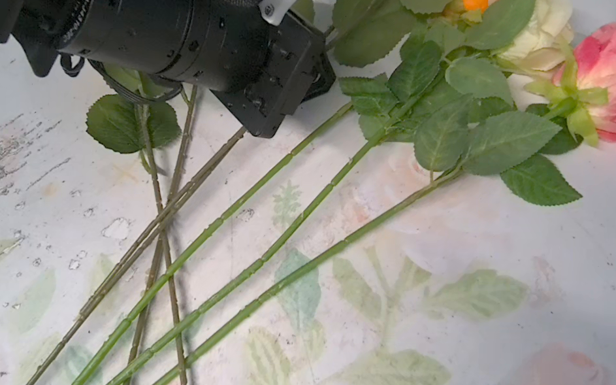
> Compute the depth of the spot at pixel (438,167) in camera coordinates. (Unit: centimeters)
28.9
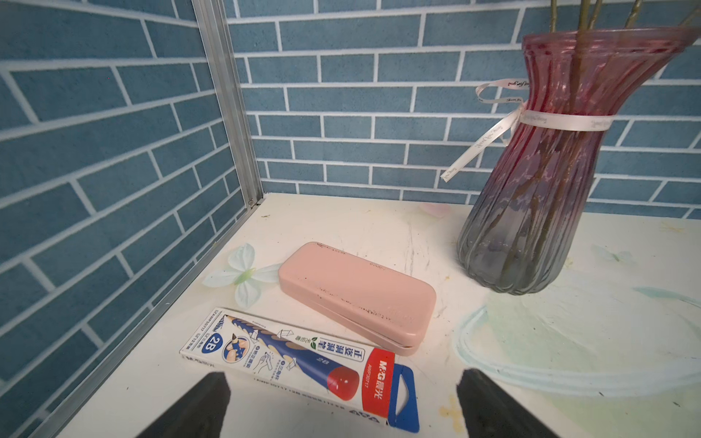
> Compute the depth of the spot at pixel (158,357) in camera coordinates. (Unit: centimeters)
21.5
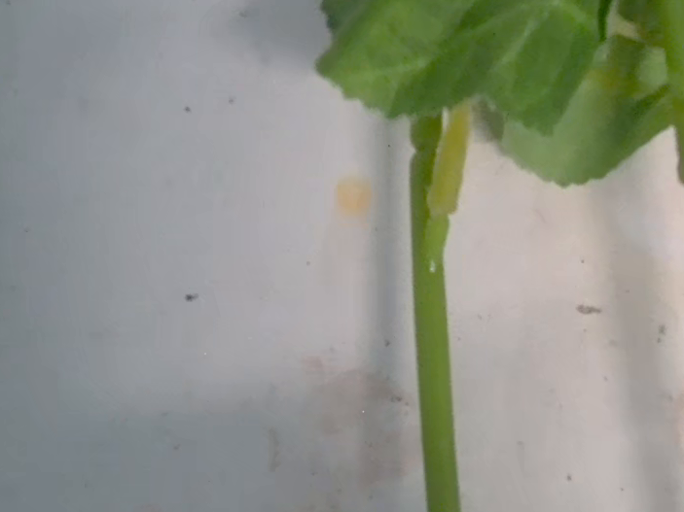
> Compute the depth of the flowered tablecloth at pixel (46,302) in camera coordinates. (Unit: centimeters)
11.3
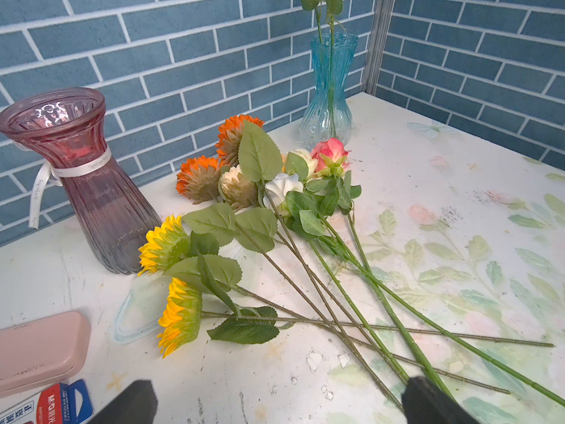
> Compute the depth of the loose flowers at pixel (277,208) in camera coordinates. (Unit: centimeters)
40.5
